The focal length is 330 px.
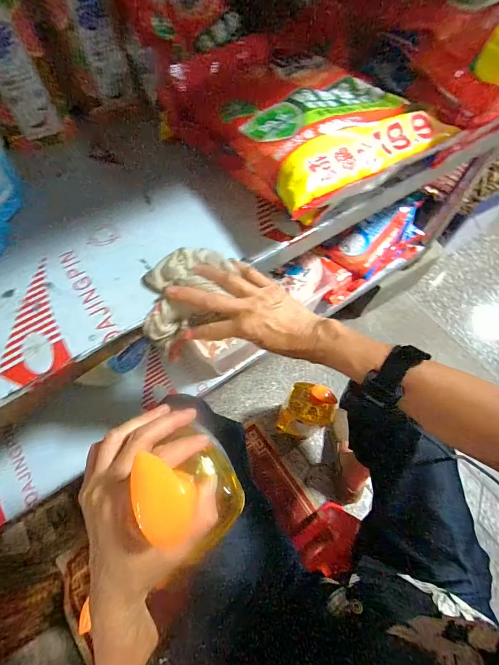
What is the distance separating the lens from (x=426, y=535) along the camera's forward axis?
1.426 feet

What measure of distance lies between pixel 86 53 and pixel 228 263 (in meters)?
0.407

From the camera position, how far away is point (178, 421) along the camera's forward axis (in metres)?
0.266

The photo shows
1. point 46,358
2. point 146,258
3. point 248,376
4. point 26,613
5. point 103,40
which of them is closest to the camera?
point 46,358

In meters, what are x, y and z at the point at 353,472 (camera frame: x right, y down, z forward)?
(0.253, 0.340, 0.793)

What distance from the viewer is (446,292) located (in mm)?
1104

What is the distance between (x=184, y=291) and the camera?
357 mm

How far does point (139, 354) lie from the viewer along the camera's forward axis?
65.2cm

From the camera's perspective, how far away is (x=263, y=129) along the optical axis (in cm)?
39.3

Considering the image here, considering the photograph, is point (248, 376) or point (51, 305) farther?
point (248, 376)

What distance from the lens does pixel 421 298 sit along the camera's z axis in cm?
109.2

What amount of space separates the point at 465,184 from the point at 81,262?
74.6 cm

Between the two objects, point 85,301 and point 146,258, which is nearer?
point 85,301

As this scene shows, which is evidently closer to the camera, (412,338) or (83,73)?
(83,73)

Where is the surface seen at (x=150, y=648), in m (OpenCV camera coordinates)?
(-0.080, 0.257, 0.265)

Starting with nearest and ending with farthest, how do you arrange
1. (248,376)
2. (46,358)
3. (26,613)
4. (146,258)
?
(46,358) < (146,258) < (26,613) < (248,376)

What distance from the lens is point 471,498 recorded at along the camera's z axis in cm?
79.1

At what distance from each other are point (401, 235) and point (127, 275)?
1.797 feet

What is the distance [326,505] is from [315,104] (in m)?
0.819

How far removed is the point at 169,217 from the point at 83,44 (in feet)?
0.942

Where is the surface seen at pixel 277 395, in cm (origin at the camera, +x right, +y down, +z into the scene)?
(8.1, 18.0, 93.2)

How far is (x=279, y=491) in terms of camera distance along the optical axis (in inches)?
32.33

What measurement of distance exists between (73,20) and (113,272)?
1.213 ft
